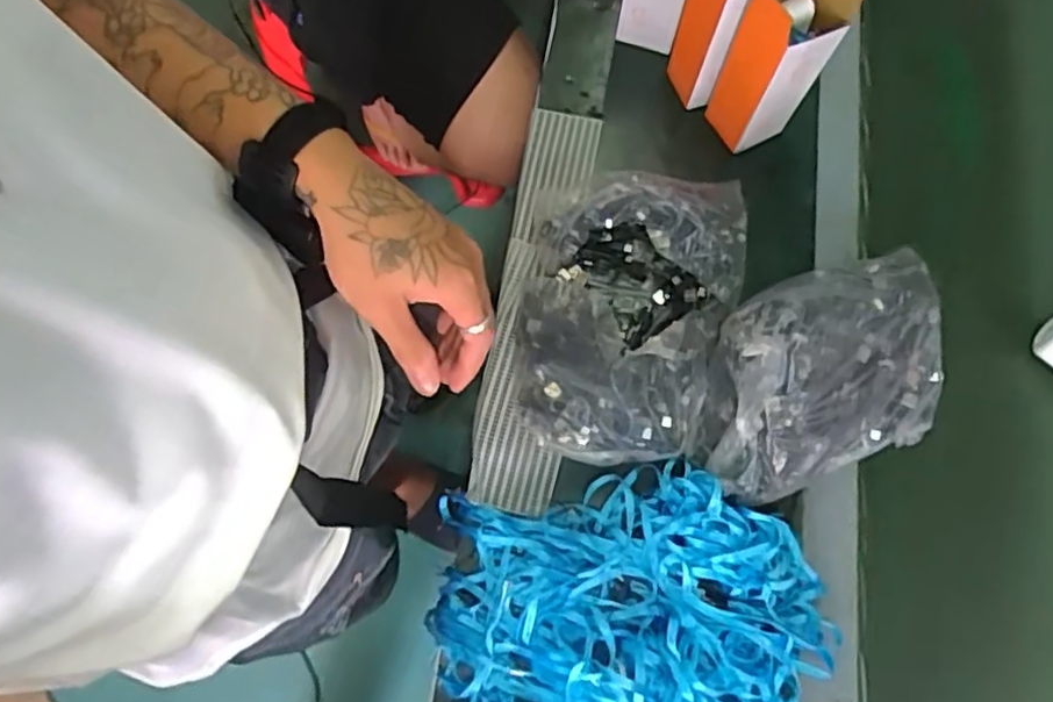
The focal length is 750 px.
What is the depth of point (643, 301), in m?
0.64
